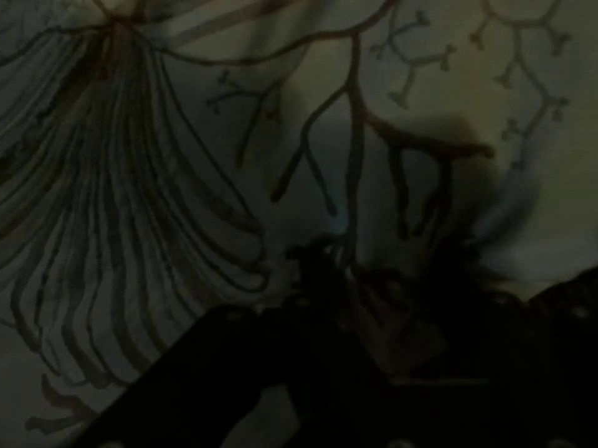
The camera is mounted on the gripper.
1. Is pixel x=408, y=171 less than 77 mm out from the lens? (yes/no)
No.
2. Pixel x=541, y=238 and pixel x=179, y=259: which is further from the camera?
Pixel x=179, y=259.
3. Depth to pixel x=174, y=157, please. In mm, please. No need to be exact.
146 mm.
4. How far does pixel x=386, y=361 lie from the point of view of this shot? In mm, please. No need to be exact.
141 mm.
5. Is it more than 110 mm from the camera to pixel x=305, y=182? (yes/no)
Yes.
6. Taking depth into account, what's the distance between pixel x=386, y=361 and pixel x=408, y=171? In mm, please. No need to be exact.
58 mm.
7. Not the pixel distance, the real one: how far is pixel x=174, y=157 from pixel x=305, y=182? In mm, please. No need to be exact.
43 mm.
